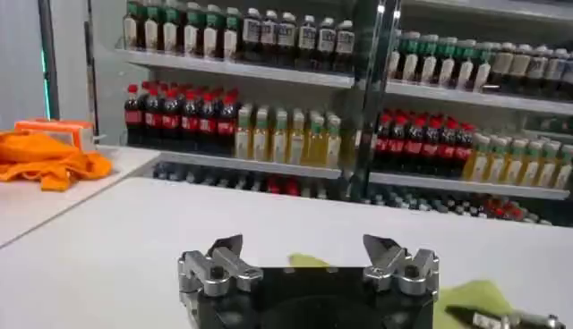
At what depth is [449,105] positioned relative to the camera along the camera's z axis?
1.46 metres

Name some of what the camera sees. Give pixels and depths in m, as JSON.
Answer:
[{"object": "T-shirt", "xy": [466, 296], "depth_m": 0.411}]

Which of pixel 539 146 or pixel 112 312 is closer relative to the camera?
pixel 112 312

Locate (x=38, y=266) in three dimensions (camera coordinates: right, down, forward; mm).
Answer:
(-314, 124, 370)

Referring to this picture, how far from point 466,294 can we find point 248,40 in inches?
40.43

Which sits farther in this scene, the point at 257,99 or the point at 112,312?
the point at 257,99

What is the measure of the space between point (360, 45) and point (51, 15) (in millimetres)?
1564

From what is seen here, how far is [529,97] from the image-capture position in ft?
3.90

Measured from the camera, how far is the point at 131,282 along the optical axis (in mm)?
361

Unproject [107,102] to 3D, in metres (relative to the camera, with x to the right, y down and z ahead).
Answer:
(-0.909, -0.334, 1.486)

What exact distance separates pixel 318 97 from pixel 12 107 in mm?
1709

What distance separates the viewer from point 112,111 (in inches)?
58.67

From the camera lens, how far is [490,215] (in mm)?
1289

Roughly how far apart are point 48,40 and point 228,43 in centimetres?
115.6

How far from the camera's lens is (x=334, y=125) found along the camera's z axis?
117.7cm

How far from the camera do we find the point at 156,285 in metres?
0.36

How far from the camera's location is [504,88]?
119.1 cm

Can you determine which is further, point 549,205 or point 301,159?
point 549,205
